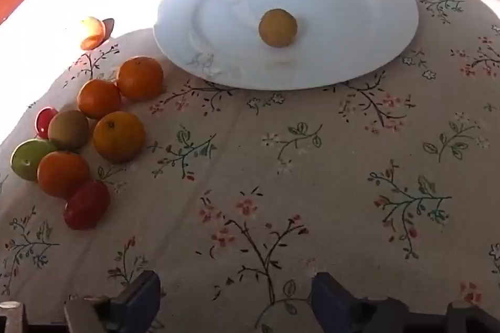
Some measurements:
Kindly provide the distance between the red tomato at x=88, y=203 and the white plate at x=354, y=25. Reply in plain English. Approximately 0.216 metres.
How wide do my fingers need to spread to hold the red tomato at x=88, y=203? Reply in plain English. 0.020 metres wide.
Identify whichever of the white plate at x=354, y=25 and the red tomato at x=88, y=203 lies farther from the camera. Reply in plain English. It would be the white plate.
